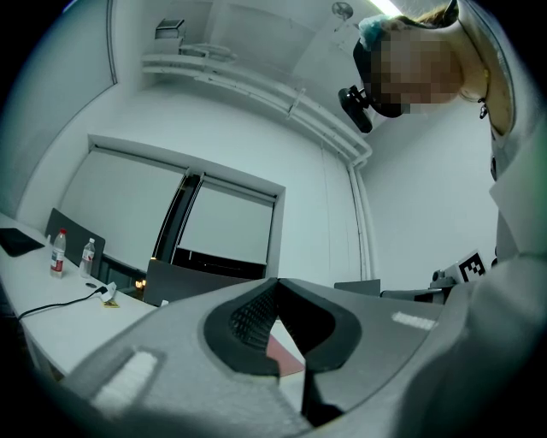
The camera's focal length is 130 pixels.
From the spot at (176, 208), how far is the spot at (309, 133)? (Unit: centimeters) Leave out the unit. 185.5
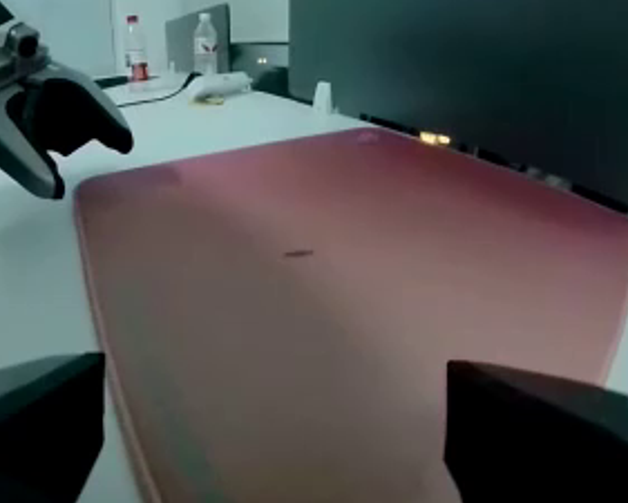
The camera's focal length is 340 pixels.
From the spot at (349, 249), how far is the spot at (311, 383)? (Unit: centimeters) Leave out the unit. 10.6
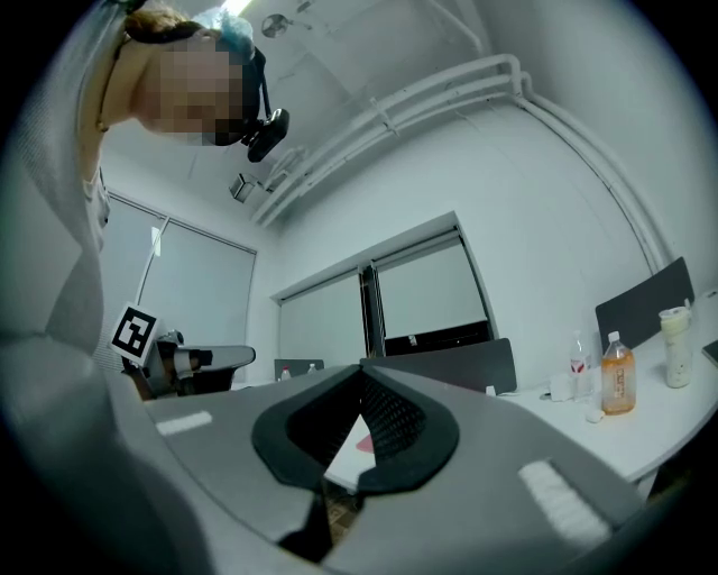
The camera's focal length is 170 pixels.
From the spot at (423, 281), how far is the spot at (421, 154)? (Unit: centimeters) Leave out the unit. 107.7
